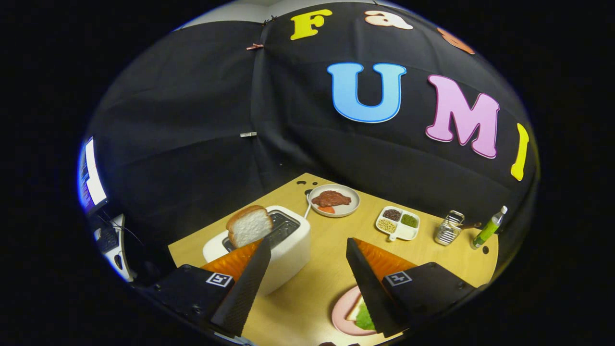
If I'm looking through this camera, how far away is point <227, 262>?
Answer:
9.2 centimeters
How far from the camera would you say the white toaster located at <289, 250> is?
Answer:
24.1 centimeters
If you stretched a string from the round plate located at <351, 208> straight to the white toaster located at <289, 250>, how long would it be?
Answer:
38.7 centimeters
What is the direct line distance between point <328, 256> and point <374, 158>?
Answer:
48.6 centimeters
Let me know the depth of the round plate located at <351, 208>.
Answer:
57.9 centimeters
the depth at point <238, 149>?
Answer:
84.5 centimeters
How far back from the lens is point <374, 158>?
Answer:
63.7 centimeters
